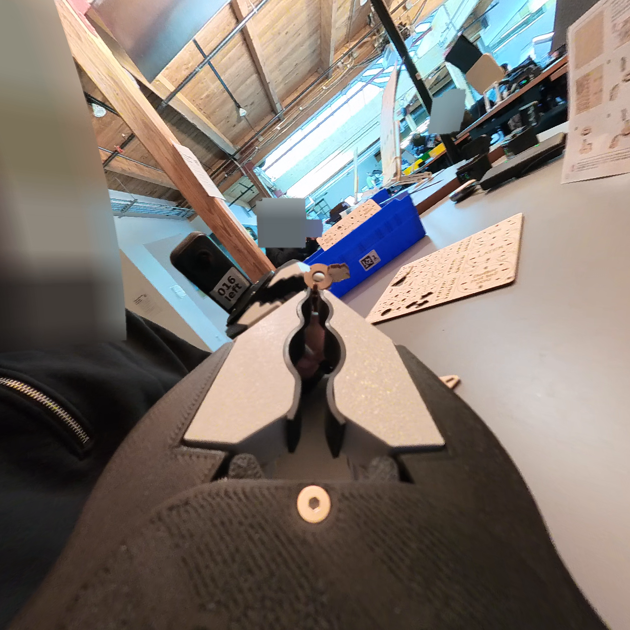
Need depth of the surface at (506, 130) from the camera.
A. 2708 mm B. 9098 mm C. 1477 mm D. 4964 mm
A

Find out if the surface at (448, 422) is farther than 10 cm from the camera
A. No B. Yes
A

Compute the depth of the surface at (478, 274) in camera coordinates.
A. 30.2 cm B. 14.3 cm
A

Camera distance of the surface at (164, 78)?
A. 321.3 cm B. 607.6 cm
A

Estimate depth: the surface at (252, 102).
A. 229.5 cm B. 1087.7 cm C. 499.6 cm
C

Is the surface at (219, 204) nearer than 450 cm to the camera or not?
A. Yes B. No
A

